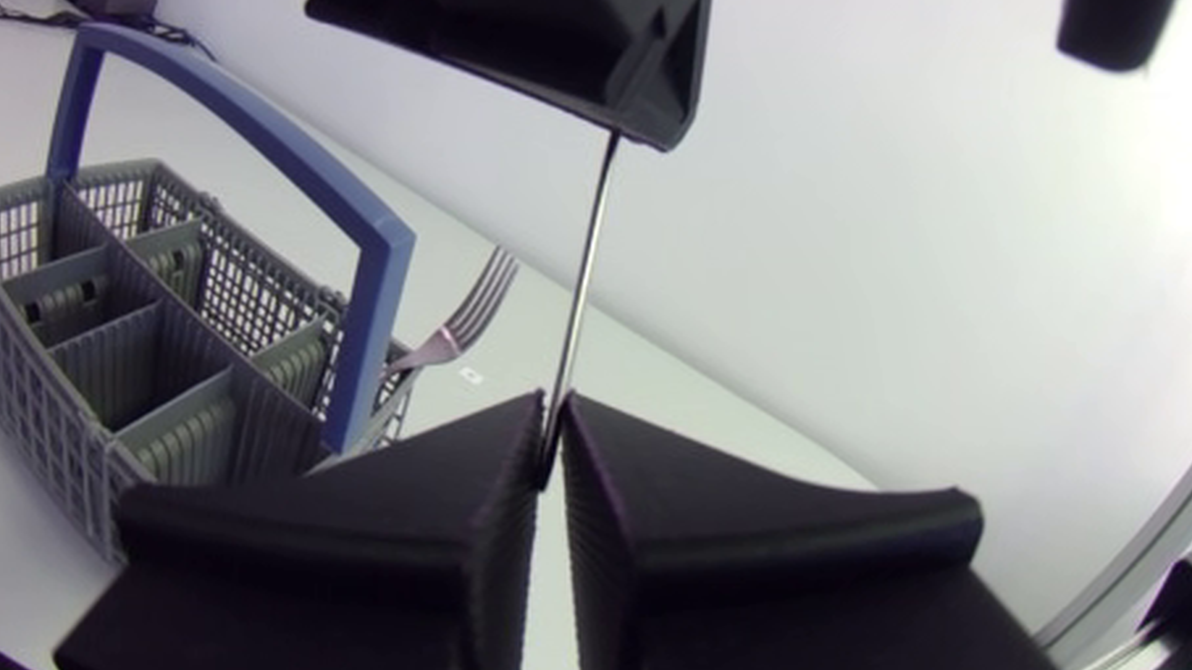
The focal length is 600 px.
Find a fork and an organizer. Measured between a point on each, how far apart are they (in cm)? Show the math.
Fork: pixel (458, 335), depth ≈ 28.0 cm
Organizer: pixel (177, 366), depth ≈ 22.9 cm
Gap in the image plane ≈ 12.7 cm
Depth gap = 28.0 - 22.9 = 5.1 cm
Distance = √(gap in the image plane² + depth gap²) = √(12.7² + 5.1²) = 13.7 cm
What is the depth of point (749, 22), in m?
0.620
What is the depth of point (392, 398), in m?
0.260
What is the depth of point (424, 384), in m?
0.451
